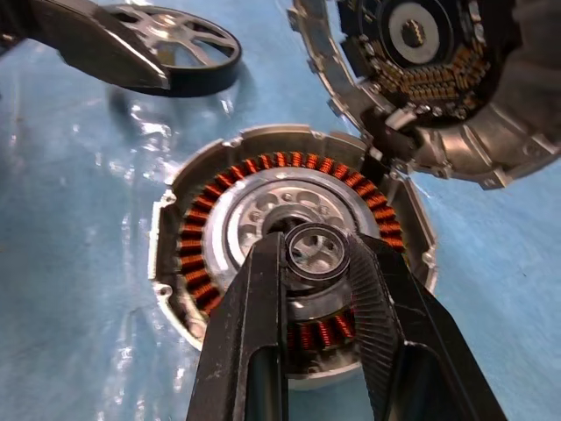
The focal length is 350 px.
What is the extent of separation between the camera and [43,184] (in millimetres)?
169

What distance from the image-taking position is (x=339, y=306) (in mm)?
102

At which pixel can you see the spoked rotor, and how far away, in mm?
(189, 48), 183 mm

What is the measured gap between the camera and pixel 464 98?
0.300 feet

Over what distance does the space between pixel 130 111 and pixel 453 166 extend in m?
0.169

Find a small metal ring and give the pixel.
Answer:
[314, 248]

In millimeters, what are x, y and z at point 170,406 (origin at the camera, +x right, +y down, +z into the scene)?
(-37, 68, 119)

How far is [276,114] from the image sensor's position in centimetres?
19.7

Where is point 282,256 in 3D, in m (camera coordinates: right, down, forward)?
(0.002, 0.011, 0.085)

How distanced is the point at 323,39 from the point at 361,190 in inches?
2.15

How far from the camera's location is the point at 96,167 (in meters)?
0.176

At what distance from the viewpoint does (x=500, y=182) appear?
0.091 meters

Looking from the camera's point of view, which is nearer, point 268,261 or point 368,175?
point 268,261

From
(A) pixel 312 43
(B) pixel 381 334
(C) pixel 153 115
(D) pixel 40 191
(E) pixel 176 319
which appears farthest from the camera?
(C) pixel 153 115

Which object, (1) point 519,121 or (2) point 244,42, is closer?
(1) point 519,121

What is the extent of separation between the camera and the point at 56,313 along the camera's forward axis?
136 millimetres

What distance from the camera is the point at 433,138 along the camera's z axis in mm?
106

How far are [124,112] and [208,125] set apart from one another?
0.050 m
